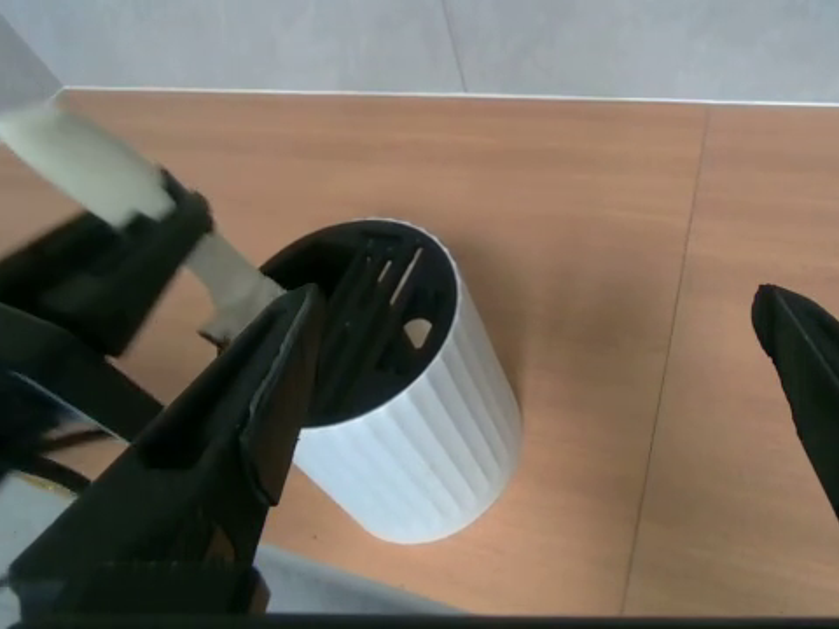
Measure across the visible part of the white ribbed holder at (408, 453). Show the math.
Real span ≈ 16.0 cm
Endpoints: (360, 523), (488, 337)
Span in pixels = √((488 - 360)² + (523 - 337)²) = 226 px
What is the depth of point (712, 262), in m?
0.554
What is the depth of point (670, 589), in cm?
39.0
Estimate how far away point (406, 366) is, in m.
0.316
